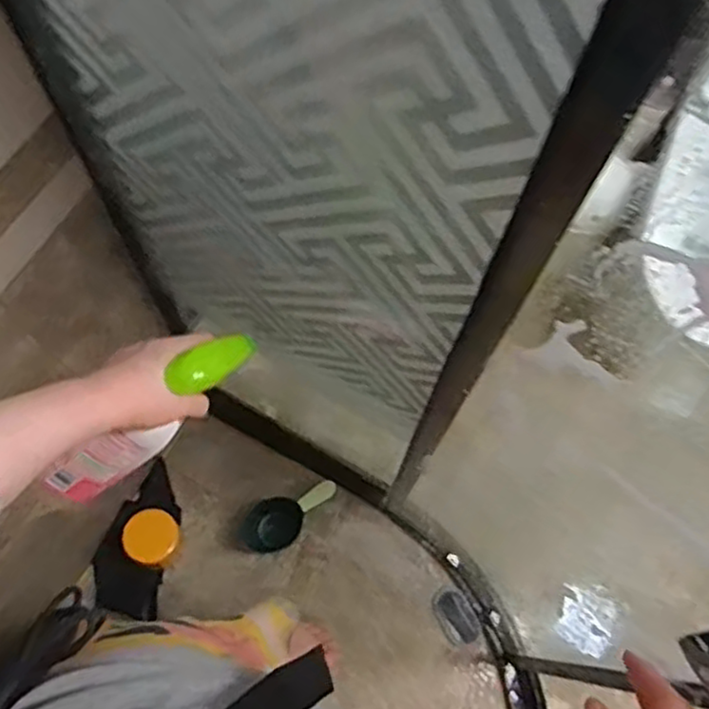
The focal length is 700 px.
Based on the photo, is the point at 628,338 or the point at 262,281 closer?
the point at 628,338

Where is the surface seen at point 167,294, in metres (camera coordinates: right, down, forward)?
(-0.277, -0.089, 1.037)

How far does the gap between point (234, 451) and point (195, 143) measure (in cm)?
100.9

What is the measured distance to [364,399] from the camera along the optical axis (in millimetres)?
1502

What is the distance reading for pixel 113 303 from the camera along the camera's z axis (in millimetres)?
989

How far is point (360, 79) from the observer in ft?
1.444

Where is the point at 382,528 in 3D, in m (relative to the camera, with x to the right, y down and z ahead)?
(0.060, 0.374, 1.502)

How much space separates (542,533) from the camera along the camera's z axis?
1340mm

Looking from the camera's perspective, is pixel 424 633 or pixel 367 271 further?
pixel 424 633

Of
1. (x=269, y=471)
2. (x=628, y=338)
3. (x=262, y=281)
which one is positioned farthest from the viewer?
(x=269, y=471)

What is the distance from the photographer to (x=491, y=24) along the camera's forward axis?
0.348m

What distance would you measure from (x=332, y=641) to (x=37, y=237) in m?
0.966

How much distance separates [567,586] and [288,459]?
2.037 feet

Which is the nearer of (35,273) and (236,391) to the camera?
(35,273)

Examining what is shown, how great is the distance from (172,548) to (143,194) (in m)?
0.816

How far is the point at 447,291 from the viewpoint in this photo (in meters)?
0.603

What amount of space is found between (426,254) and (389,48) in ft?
0.638

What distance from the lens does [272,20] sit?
43.3 cm

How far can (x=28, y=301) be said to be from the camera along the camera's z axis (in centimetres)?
80.4

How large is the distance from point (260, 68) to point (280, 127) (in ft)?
0.182

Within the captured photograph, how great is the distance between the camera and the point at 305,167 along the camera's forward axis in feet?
1.816

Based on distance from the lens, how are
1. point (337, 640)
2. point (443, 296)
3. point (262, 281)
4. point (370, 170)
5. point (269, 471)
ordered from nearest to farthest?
point (370, 170) < point (443, 296) < point (262, 281) < point (337, 640) < point (269, 471)

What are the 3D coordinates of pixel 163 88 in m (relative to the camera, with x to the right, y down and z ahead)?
(-0.156, -0.218, 0.574)
